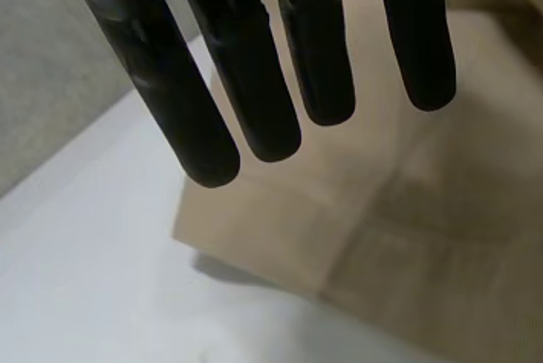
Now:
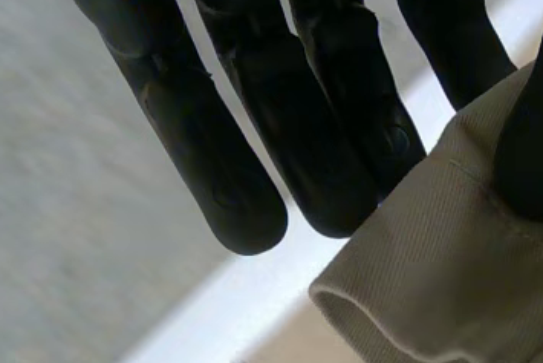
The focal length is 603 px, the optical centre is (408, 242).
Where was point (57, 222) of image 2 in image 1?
out of view
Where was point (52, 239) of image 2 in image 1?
out of view
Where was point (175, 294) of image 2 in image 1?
[16, 167]
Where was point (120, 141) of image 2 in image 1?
out of view
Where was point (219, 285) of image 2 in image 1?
[62, 157]
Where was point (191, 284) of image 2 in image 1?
[35, 158]
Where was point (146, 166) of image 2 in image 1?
out of view
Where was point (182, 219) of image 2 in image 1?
[22, 90]
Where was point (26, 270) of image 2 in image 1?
out of view
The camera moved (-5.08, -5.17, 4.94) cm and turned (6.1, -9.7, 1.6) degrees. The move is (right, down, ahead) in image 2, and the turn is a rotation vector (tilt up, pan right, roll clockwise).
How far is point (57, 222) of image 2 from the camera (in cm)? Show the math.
Match in image 1: out of view, so can't triangulate
Estimated depth ≈ 55.5 cm
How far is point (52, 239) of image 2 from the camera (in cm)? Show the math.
Match in image 1: out of view, so can't triangulate
Estimated depth ≈ 55.5 cm
